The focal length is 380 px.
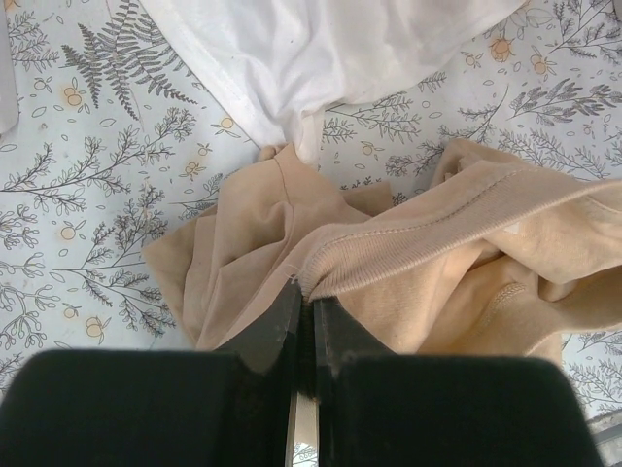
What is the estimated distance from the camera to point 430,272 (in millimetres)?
167

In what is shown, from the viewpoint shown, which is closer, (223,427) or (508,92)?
(223,427)

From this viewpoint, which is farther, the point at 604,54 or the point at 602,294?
the point at 604,54

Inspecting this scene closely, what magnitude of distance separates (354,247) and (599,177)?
1.013 ft

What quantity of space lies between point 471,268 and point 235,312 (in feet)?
0.419

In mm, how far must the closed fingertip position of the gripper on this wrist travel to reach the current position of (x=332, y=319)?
49

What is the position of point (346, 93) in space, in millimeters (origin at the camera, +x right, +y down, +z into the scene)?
(22, -96, 251)

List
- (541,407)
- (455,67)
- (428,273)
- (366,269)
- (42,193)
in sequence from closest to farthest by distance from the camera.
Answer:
(541,407) < (366,269) < (428,273) < (42,193) < (455,67)

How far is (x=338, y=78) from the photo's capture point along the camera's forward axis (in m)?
0.246

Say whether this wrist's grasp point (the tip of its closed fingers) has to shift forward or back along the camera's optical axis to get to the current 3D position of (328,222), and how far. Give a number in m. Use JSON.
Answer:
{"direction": "forward", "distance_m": 0.083}

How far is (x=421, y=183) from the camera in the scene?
298 mm

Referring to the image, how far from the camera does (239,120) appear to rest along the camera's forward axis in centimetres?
27.6

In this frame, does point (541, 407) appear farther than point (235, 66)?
No

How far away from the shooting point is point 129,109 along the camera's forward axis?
0.880ft

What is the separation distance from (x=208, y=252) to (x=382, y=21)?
0.209 m

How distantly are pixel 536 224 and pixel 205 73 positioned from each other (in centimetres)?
23.7

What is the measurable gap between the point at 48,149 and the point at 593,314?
1.129 ft

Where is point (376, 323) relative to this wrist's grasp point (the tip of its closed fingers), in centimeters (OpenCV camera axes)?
(3.1, 1.8, 1.4)

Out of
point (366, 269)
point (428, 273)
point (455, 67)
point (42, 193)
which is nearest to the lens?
point (366, 269)

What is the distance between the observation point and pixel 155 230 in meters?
0.268

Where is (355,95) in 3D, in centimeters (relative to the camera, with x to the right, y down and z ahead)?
(2.9, -9.9, 26.3)

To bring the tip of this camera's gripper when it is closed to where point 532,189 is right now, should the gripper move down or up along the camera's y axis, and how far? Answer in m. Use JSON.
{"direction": "up", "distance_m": 0.036}

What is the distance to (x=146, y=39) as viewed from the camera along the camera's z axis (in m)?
0.271

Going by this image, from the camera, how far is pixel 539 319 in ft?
0.590

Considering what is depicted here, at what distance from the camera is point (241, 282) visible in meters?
0.209

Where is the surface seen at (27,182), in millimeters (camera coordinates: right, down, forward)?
(-197, -39, 257)

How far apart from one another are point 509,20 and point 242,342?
358 mm
